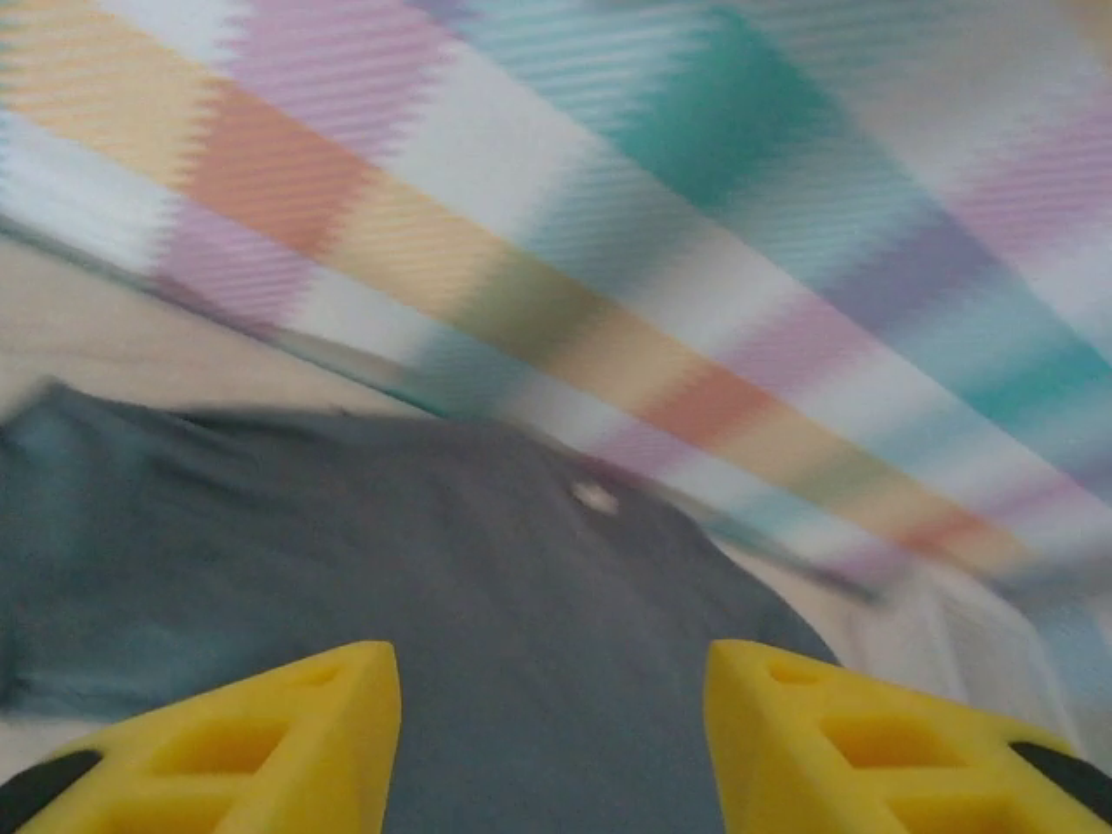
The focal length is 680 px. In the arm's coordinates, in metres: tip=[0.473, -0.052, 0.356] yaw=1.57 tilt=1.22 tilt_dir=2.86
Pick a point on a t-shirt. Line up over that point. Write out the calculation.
T-shirt: pixel (436, 575)
Where the gripper would land: below the picture
Error right in the picture ≈ 0.143 m
Error up in the picture ≈ 0.178 m
Picture right, in the arm's axes = (cos(yaw), sin(yaw)) = (cos(1.57), sin(1.57)) = (0.001, 1.000)
Picture up, in the arm's axes = (-sin(yaw), cos(yaw)) = (-1.000, 0.001)
Move = error right × picture right + error up × picture up = 0.143 × (0.001, 1.000) + 0.178 × (-1.000, 0.001) = (-0.178, 0.143) m
New position = tip + move = (0.473, -0.052) + (-0.178, 0.143) = (0.295, 0.091) m
Distance to move = √((-0.178)² + 0.143²) = 0.228 m
Lined up already (within 0.02 m)? 0.228 ≥ 0.02, so no
